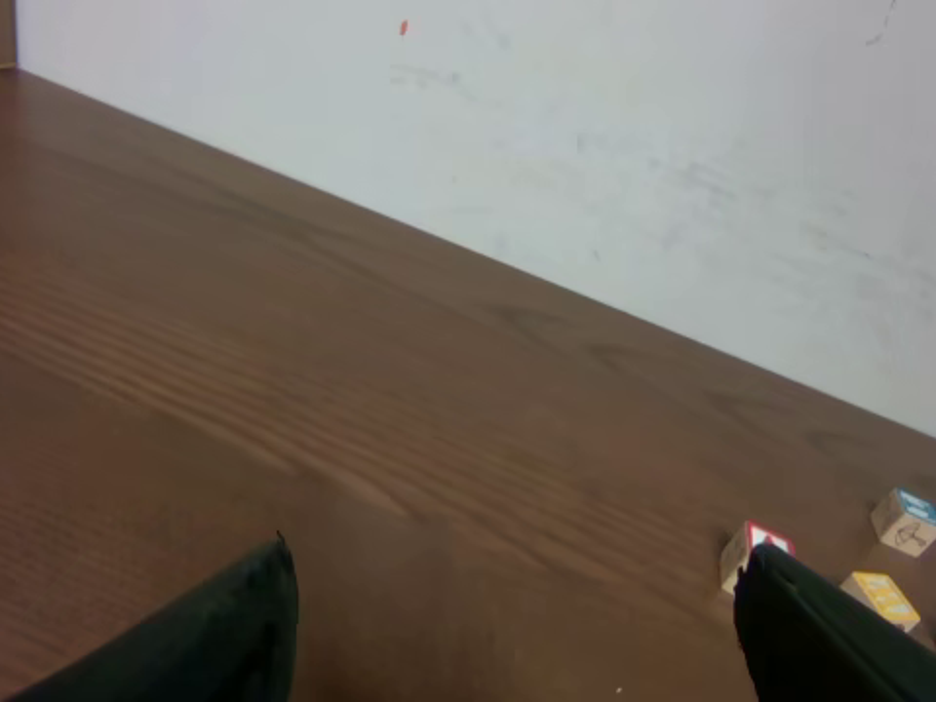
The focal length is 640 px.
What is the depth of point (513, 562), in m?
0.318
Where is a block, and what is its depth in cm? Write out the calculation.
Location: (907, 523)
Edge pixels: (885, 543), (927, 502)
Span in the image = √((927 − 885)² + (543 − 502)²) = 59 px
Actual span ≈ 4.0 cm
Distance from the camera = focal length × actual span / span in the image = 640 × 4.0 / 59 = 43.4 cm
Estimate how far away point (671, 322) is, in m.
0.620
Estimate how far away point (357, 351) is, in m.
0.417
